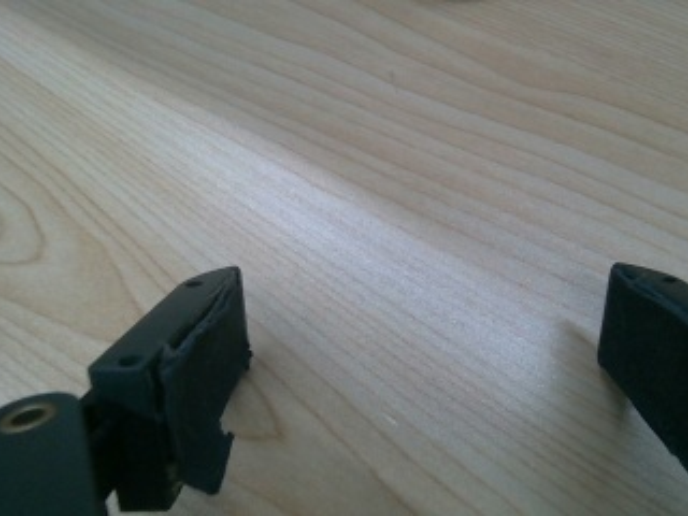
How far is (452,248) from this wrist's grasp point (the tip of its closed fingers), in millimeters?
12

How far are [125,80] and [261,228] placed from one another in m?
0.074

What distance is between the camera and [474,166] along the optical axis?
0.412ft

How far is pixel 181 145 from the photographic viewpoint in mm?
137

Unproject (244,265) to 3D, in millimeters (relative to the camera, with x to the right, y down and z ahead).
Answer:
(-24, 2, 116)

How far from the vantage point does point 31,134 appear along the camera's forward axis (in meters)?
0.143

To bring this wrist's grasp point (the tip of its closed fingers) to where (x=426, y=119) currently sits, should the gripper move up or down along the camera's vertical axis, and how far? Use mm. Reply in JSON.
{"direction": "up", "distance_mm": 47}

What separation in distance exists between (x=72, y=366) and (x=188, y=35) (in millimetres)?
113

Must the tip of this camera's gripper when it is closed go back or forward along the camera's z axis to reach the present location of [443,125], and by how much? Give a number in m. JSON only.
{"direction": "forward", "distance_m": 0.022}

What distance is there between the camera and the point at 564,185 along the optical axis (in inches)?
4.74

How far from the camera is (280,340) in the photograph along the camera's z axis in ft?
0.349

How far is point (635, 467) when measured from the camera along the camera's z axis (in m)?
0.088

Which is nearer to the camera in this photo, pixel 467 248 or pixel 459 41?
pixel 467 248

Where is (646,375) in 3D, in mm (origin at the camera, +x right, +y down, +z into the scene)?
(49, 19, 72)

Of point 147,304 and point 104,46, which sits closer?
point 147,304

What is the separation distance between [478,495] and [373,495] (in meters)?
0.020

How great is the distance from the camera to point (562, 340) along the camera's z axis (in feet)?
0.331

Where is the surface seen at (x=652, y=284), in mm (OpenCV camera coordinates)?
(50, 4, 72)

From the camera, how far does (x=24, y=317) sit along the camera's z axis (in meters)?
0.114

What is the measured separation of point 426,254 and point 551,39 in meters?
0.094

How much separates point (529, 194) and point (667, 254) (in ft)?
0.120

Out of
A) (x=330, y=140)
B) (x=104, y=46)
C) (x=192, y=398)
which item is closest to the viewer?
(x=192, y=398)

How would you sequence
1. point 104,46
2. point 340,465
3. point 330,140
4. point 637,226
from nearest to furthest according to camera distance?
1. point 340,465
2. point 637,226
3. point 330,140
4. point 104,46

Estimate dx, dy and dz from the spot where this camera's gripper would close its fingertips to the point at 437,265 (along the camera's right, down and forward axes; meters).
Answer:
(0.004, -0.005, 0.001)

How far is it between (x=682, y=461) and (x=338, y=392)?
0.062 metres

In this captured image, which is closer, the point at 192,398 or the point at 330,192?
the point at 192,398

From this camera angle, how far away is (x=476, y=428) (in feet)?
0.308
